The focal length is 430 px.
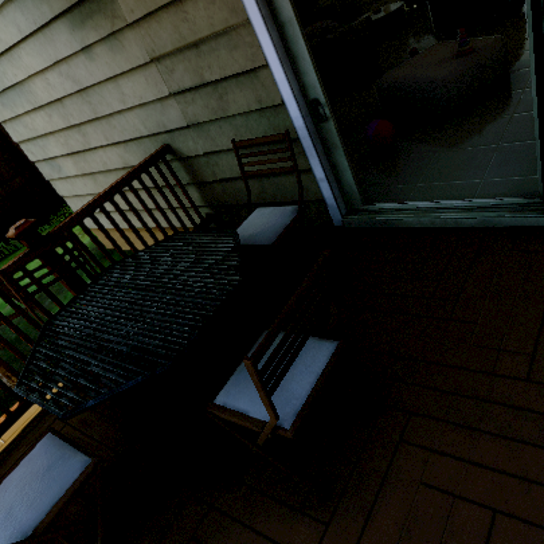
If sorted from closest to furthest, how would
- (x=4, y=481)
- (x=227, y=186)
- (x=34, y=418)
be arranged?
(x=4, y=481), (x=34, y=418), (x=227, y=186)

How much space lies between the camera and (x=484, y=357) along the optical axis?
191 centimetres

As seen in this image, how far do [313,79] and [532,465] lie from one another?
2.41 meters

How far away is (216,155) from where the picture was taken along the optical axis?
3.62 metres

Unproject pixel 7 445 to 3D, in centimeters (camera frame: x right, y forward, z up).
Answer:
(-176, 304, -118)

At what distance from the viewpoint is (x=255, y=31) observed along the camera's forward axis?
2.63 metres

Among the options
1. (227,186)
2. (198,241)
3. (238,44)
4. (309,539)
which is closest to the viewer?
(309,539)

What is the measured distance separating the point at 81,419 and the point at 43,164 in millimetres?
3700

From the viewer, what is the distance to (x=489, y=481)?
1.51 metres

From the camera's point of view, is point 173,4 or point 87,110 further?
point 87,110

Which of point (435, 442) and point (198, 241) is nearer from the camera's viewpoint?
point (435, 442)

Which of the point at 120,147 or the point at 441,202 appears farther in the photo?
the point at 120,147

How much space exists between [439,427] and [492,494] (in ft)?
1.08

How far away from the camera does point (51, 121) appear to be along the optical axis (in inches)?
183

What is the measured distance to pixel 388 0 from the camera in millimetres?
9361

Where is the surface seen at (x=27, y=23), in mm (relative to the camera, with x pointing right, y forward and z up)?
(-1952, 3780, 2005)

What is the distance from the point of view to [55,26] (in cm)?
363

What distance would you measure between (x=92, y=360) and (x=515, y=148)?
316cm

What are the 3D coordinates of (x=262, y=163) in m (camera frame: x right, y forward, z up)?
(-0.04, 2.81, 0.69)

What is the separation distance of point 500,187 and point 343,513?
2327 millimetres

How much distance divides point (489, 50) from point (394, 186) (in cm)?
176

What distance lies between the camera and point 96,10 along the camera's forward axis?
3.26m

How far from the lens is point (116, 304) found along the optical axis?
224cm
